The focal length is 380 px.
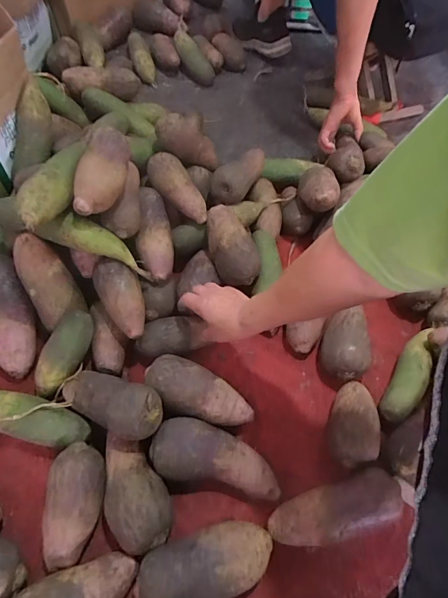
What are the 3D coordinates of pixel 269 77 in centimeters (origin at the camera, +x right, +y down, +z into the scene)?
(13.3, -64.5, 112.0)

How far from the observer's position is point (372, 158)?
0.836 meters

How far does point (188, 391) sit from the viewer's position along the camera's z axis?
531 millimetres

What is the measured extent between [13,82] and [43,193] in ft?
0.966

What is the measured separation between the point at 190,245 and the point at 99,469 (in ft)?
1.277

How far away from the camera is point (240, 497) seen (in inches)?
20.91

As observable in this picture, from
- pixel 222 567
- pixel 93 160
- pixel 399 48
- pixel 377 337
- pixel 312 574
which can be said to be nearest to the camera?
pixel 222 567

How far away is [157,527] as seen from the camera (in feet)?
1.474

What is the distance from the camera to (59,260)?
1.949 ft

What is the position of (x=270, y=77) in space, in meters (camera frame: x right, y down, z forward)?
(0.134, -0.642, 1.116)

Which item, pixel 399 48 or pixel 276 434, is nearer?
pixel 276 434

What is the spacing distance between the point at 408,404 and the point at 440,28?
76.2 centimetres

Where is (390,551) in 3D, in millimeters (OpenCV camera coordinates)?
(216, 328, 493)

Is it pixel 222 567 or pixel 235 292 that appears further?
pixel 235 292

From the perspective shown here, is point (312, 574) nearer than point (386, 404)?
Yes

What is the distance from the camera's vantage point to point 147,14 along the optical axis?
1175mm

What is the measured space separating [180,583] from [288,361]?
1.126 ft

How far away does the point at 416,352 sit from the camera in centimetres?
60.9

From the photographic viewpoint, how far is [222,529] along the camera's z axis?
46.3 centimetres

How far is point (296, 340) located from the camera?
631 mm

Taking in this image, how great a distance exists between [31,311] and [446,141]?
23.17 inches

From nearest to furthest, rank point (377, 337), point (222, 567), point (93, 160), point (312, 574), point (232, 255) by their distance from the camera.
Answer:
point (222, 567)
point (312, 574)
point (93, 160)
point (232, 255)
point (377, 337)

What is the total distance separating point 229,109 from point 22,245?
667 mm
